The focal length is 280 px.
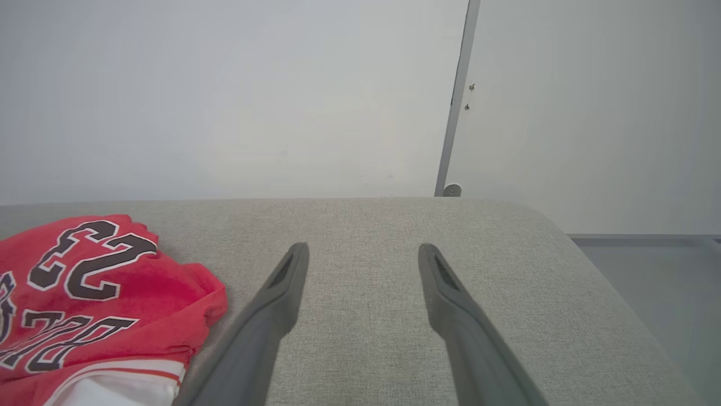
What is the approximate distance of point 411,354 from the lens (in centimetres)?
22.7

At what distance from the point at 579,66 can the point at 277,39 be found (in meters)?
0.559

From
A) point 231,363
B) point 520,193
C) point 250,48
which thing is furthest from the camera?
point 520,193

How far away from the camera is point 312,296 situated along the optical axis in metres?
0.268

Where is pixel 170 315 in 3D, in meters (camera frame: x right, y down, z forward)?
(-0.157, 0.094, 0.231)

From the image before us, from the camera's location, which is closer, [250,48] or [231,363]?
[231,363]

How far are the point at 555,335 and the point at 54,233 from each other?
1.536 ft

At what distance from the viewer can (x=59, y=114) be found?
0.492 m

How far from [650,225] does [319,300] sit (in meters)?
0.989

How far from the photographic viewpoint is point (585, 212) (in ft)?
2.393

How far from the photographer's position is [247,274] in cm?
28.8

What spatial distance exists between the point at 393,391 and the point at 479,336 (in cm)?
17.4

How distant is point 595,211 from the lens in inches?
28.63

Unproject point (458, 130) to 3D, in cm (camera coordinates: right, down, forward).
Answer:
(21.3, -15.5, 60.3)

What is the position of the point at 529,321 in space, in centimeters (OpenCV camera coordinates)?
(15.6, 10.9, 25.4)

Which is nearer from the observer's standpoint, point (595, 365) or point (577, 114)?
point (595, 365)

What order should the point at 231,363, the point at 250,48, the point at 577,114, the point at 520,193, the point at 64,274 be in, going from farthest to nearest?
1. the point at 520,193
2. the point at 577,114
3. the point at 250,48
4. the point at 64,274
5. the point at 231,363

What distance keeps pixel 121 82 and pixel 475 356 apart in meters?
0.639

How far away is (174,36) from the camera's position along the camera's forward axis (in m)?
0.428

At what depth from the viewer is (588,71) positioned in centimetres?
52.9

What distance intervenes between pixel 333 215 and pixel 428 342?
20.2 centimetres

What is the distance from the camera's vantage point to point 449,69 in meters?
0.471

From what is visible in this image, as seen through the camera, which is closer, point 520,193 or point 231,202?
point 231,202
